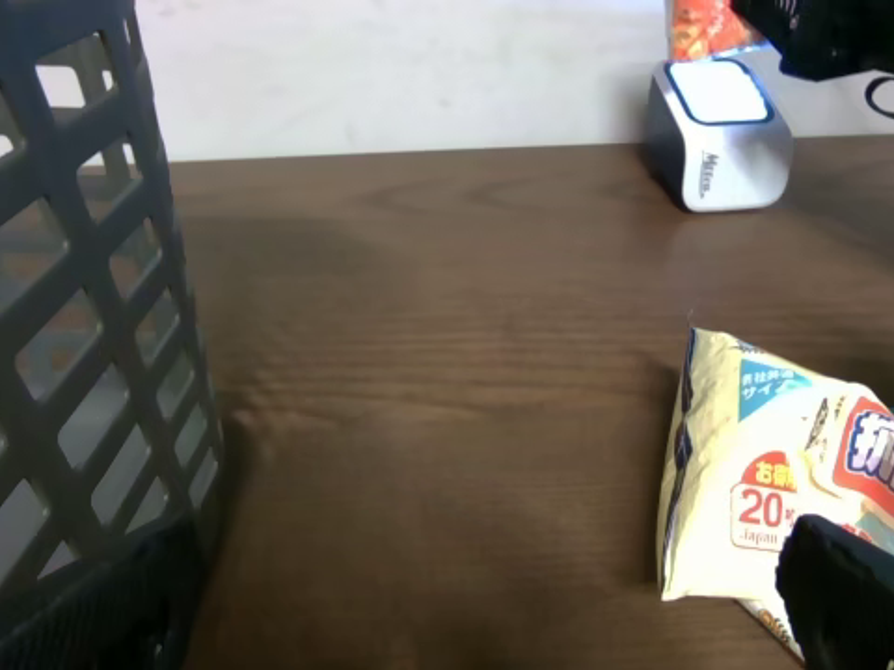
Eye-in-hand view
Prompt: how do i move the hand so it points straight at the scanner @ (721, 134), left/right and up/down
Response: Slide 17.1 centimeters right and 1.0 centimeters up.

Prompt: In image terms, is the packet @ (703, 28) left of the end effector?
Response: no

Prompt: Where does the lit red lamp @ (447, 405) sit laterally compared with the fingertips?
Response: I don't see any lit red lamp in this image.

